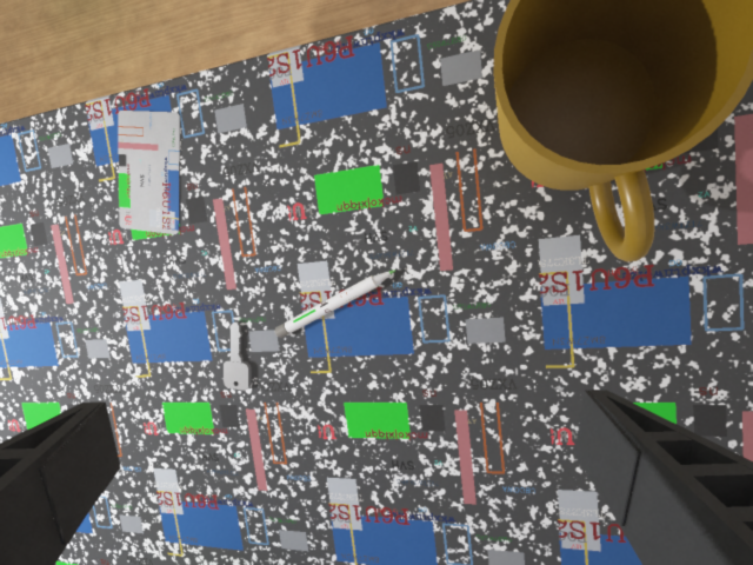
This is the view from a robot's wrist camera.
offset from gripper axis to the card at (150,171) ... 15.3 cm left, 3.2 cm up
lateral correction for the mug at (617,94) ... right
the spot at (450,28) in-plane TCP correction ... 5.4 cm right, 11.6 cm up
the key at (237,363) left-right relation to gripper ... left
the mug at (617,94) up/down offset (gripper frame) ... 7.8 cm up
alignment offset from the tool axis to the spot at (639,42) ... 13.8 cm right, 10.0 cm up
